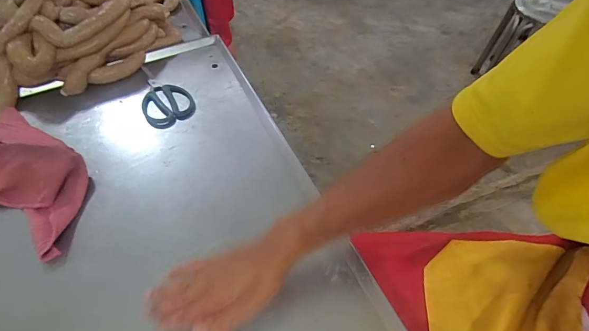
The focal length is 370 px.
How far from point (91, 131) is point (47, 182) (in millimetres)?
141

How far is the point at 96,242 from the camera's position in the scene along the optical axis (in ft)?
1.674

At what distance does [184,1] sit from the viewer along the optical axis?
36.04 inches

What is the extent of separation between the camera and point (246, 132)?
25.14 inches

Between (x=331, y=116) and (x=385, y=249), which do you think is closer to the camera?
(x=385, y=249)

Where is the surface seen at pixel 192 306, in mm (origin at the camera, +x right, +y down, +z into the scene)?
(-118, 162, 412)

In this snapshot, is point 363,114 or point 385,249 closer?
point 385,249

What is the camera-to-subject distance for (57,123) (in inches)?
25.93

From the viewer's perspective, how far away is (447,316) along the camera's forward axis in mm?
446

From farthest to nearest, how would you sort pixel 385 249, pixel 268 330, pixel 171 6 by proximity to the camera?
pixel 171 6
pixel 385 249
pixel 268 330

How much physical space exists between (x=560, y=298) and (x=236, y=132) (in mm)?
486

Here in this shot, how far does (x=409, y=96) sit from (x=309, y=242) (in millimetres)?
1655

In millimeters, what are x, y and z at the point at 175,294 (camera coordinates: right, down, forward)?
(-141, 153, 423)

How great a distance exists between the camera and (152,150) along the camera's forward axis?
24.36 inches

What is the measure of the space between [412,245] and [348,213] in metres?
0.156

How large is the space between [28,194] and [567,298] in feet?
2.285

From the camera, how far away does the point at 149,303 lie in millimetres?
423

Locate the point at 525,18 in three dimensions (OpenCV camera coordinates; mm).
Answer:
(912, -588, 1531)

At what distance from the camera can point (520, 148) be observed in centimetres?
33.0

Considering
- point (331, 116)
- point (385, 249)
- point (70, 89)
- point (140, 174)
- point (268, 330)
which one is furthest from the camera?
point (331, 116)

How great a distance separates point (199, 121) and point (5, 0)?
0.450 m

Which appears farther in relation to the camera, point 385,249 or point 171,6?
point 171,6

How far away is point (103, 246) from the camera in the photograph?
510 mm
